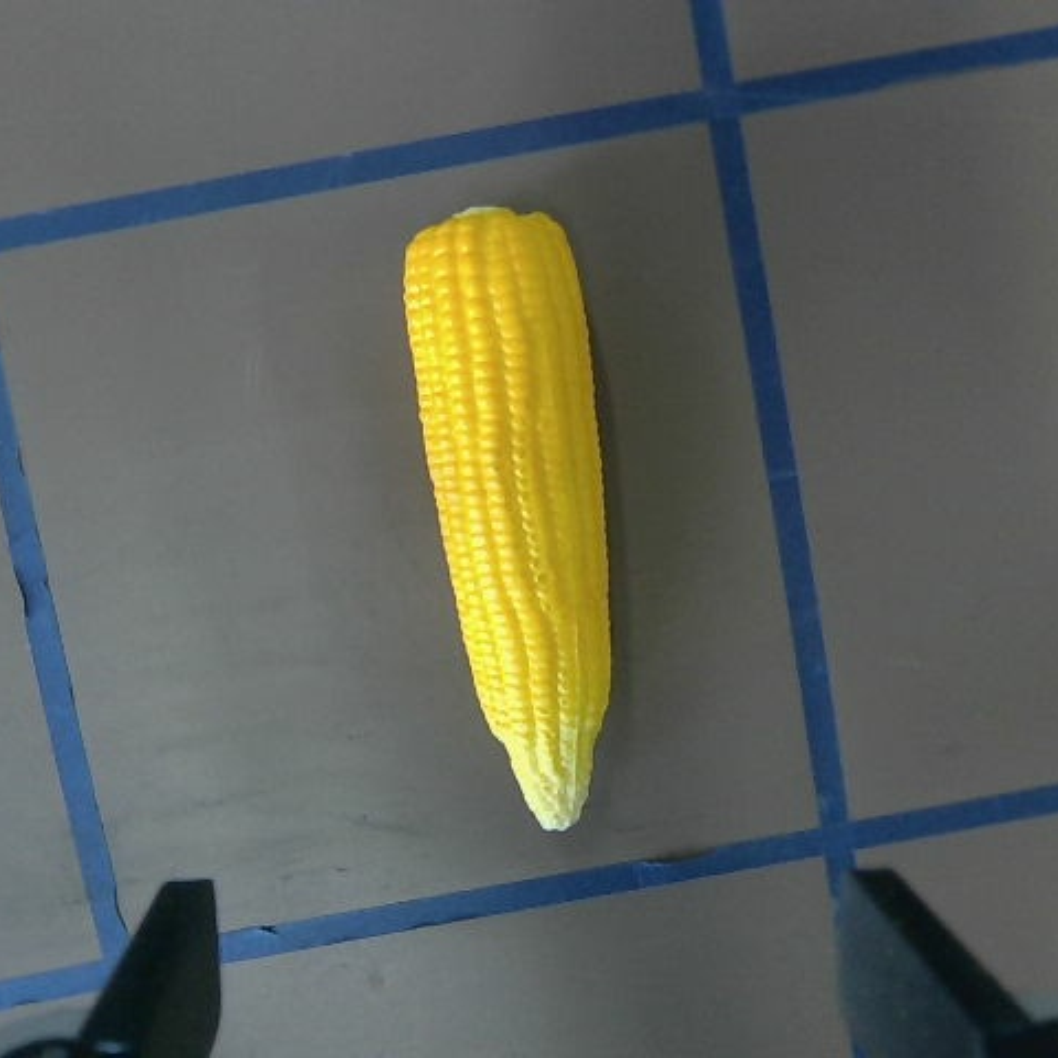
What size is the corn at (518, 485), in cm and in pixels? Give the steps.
Actual size ~ 18.0 cm
Opposite edges: (481, 211), (565, 827)
Apparent size = sqrt((565 - 481)**2 + (827 - 211)**2) = 622 px
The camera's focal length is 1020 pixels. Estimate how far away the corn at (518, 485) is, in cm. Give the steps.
Distance = focal length * actual size / apparent size = 1020 * 18.0 / 622 = 29.5 cm
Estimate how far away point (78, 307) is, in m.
0.32
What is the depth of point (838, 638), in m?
0.33
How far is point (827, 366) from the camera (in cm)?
32.2
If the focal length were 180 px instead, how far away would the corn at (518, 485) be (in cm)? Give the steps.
Distance = focal length * actual size / apparent size = 180 * 18.0 / 622 = 5.2 cm
